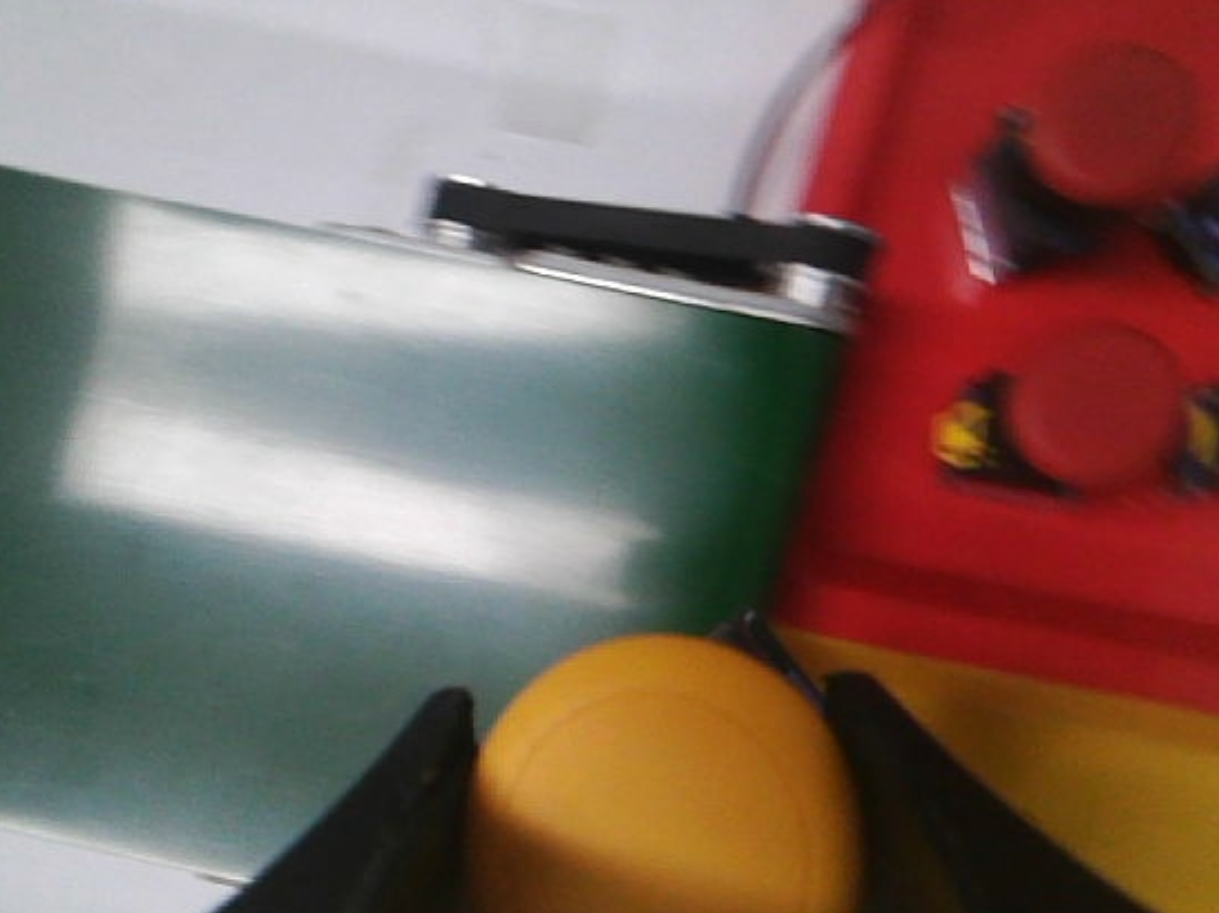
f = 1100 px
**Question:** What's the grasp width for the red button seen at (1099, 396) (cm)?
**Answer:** Roughly 3.6cm.

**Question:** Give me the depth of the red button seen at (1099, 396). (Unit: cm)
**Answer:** 24.1cm from the camera.

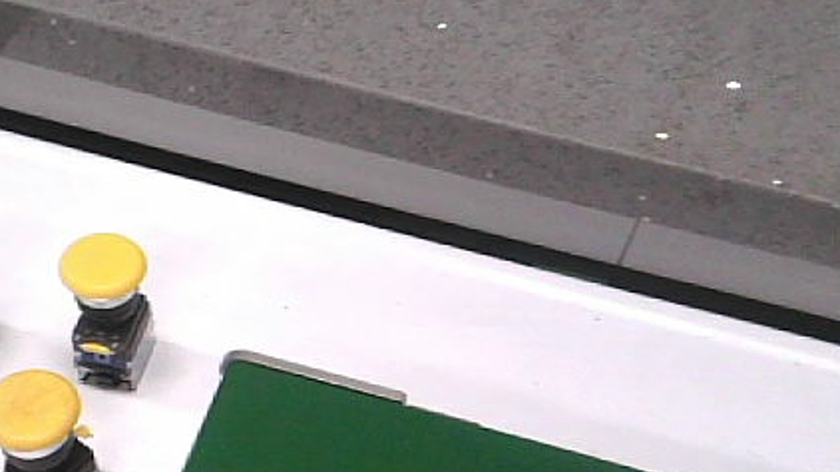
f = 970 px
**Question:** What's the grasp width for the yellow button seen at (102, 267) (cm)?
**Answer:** Roughly 3.7cm.

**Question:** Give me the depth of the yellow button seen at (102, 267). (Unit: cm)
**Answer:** 43.2cm from the camera.

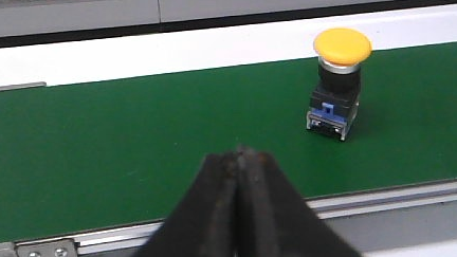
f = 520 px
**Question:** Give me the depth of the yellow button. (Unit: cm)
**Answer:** 34.3cm from the camera.

